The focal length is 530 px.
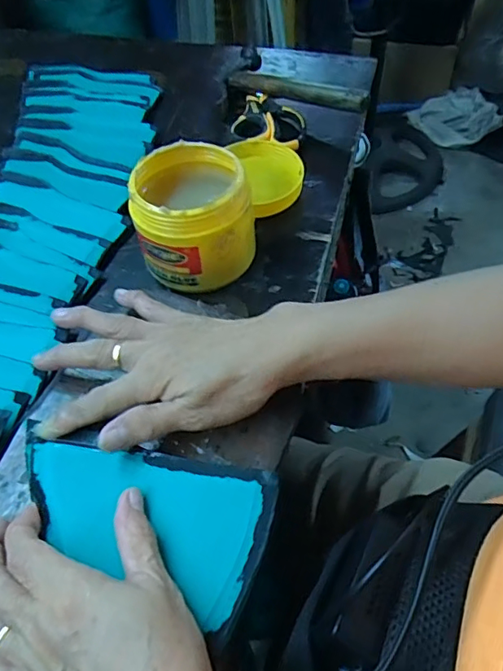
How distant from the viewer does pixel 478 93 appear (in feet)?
5.596

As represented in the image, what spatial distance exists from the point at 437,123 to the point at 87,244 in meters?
1.559

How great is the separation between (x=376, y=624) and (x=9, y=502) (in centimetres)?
22.2

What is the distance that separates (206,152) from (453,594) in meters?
0.347

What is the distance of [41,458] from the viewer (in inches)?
12.95

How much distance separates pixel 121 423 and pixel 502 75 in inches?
71.95

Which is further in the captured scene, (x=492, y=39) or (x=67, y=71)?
(x=492, y=39)

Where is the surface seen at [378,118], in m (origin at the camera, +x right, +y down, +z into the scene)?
(0.409, -0.701, 1.698)

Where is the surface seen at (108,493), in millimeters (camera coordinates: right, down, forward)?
(-84, 93, 310)

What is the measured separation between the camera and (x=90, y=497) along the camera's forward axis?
12.18 inches

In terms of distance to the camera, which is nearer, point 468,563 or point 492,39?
point 468,563

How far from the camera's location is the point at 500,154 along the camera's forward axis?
1718mm

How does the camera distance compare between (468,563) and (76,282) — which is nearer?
(468,563)

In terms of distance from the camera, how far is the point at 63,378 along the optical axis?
0.374 m

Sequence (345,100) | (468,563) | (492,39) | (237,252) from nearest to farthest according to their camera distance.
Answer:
1. (468,563)
2. (237,252)
3. (345,100)
4. (492,39)

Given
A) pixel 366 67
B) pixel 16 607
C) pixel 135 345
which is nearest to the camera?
pixel 16 607

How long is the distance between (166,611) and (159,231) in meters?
0.248

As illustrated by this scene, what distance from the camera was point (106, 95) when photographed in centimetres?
61.0

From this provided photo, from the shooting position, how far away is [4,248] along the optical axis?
46.5 centimetres

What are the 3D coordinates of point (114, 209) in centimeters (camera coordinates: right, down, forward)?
(-12.7, -11.7, 48.8)

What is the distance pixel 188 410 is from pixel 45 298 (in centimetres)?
18.6

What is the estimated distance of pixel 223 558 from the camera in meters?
0.284

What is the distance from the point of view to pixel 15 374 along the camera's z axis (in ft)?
1.260
